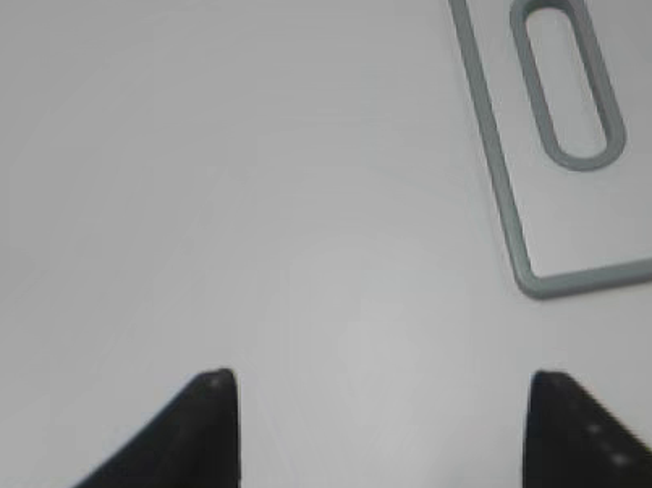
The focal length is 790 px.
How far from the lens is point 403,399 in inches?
14.48

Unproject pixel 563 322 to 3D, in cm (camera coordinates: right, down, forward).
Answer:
(11.0, 3.6, 36.5)

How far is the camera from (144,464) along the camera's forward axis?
9.0cm

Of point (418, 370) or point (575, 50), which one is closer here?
point (418, 370)

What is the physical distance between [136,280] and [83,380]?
0.06 m

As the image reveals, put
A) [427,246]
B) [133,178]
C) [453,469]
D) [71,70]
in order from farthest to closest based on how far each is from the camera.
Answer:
1. [71,70]
2. [133,178]
3. [427,246]
4. [453,469]

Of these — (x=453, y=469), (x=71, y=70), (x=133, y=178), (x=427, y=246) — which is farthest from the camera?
(x=71, y=70)

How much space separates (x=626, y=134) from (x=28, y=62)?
0.34 m

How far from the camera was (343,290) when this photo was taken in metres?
0.39

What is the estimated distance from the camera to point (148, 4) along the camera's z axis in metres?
0.47

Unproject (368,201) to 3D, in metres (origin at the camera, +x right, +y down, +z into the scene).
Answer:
(0.021, -0.022, 0.402)

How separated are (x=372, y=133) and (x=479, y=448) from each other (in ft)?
0.55

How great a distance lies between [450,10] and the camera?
428mm

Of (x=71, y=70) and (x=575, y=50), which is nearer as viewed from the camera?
(x=575, y=50)

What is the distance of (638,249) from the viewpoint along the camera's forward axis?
0.36 metres

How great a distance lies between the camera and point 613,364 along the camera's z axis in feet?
1.16

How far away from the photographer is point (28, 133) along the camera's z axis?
455mm

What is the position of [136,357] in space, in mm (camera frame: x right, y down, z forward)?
(-93, 56, 400)

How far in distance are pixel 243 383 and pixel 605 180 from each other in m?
0.20

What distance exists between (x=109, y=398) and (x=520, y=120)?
245 millimetres

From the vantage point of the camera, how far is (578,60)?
40.3 centimetres

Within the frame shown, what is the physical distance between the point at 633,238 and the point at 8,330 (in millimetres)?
313

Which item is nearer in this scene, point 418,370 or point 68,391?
point 418,370
